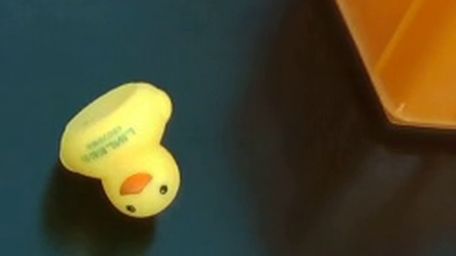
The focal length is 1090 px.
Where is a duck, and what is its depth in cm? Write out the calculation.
Location: (113, 137)
Endpoints: (86, 107), (178, 180)
Apparent size = √((178 - 86)² + (180 - 107)²) = 117 px
Actual size ≈ 4.8 cm
Distance = focal length · actual size / apparent size = 1090 · 4.8 / 117 = 44.7 cm
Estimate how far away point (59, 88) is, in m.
0.489
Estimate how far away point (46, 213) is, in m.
0.433
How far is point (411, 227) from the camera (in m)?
0.485
